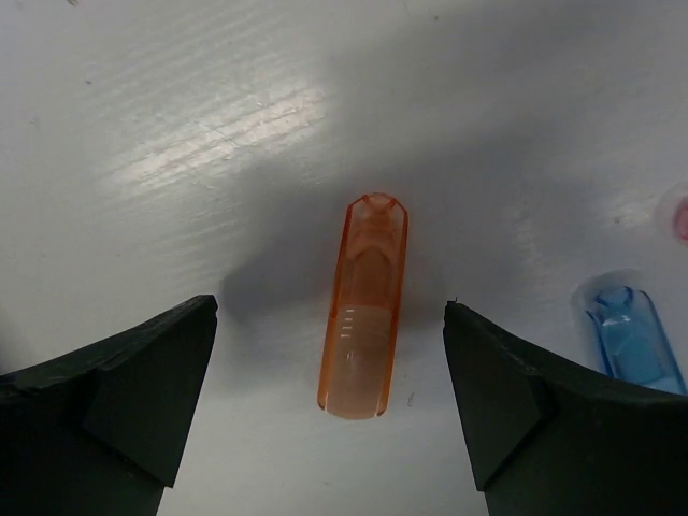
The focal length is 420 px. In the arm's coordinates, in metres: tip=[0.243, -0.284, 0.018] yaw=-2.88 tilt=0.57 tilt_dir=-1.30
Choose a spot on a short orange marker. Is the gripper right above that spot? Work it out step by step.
Short orange marker: pixel (364, 333)
Going straight down, the gripper lands at: (327, 306)
Error right in the picture: about 0.013 m
Error up in the picture: about -0.008 m
Picture right, in the arm's axes = (cos(yaw), sin(yaw)) = (cos(-2.88), sin(-2.88)) = (-0.966, -0.259)
Picture up, in the arm's axes = (-sin(yaw), cos(yaw)) = (0.259, -0.966)
Move = error right * picture right + error up * picture up = 0.013 * (-0.966, -0.259) + (-0.008) * (0.259, -0.966) = (-0.015, 0.004) m
Target = tip + move = (0.243, -0.284) + (-0.015, 0.004) = (0.228, -0.280) m
Distance to move = sqrt((-0.015)^2 + 0.004^2) = 0.016 m
Lined up (within 0.02 m)? 0.016 < 0.02, so yes
